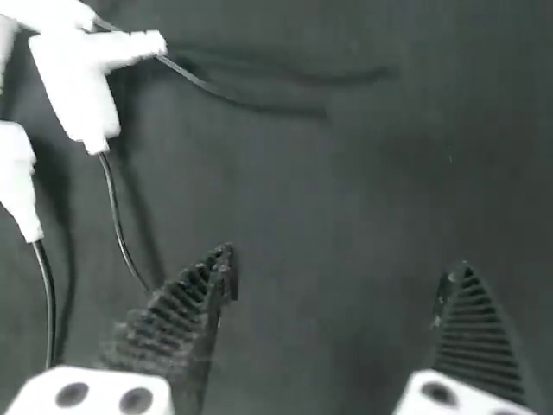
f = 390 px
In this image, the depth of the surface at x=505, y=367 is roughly 8.1 centimeters.
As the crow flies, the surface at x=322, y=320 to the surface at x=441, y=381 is 16.0 centimeters.
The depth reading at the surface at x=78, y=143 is 21.8 centimeters.
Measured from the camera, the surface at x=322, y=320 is 22.8 centimeters away.
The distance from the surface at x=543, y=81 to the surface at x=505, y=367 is 20.9 centimeters.
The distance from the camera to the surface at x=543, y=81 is 22.6 centimeters.
